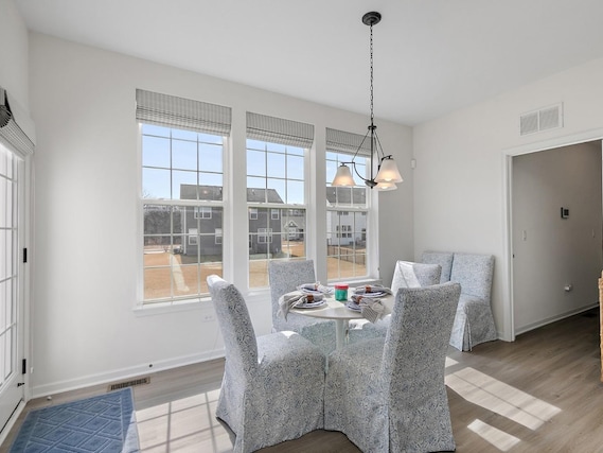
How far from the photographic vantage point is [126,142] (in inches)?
116

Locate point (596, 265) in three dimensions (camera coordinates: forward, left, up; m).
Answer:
(4.78, -4.61, -0.61)

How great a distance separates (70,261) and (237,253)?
1.42 metres

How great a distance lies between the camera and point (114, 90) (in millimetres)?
2896

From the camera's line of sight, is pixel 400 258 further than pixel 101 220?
Yes

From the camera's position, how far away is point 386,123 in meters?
4.52

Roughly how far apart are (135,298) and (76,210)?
2.93 ft

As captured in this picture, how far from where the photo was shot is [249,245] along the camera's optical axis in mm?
3551

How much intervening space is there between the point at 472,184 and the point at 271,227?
8.52 feet

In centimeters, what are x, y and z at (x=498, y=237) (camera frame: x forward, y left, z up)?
(369, -234, -13)

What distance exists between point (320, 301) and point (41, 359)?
7.50 ft

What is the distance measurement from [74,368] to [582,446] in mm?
3649

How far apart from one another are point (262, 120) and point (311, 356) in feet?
8.47

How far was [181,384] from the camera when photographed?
2.73 m

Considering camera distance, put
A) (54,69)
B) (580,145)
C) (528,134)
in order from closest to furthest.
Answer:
(54,69), (528,134), (580,145)

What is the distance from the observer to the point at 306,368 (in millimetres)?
2029

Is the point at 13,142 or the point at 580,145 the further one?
the point at 580,145

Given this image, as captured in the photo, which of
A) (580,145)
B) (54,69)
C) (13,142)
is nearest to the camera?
(13,142)

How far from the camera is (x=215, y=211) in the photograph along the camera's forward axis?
342 centimetres

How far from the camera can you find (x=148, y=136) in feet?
10.3

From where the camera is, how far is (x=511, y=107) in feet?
11.7

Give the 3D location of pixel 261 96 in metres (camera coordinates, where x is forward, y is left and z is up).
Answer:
(3.58, 0.44, 1.45)

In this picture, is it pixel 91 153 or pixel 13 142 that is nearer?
pixel 13 142
